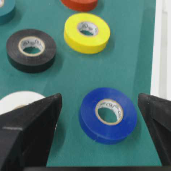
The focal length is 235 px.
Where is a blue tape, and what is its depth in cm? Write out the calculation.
Position in the image: (88, 115)
Edge pixels: (88, 94), (126, 137)
Apparent size = sqrt((126 - 88)^2 + (137 - 94)^2) = 57 px
Real size: about 7.4 cm
Depth = focal length * real size / apparent size = 235 * 7.4 / 57 = 30.5 cm
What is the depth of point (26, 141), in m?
0.09
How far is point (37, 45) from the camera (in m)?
0.35
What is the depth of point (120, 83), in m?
0.35
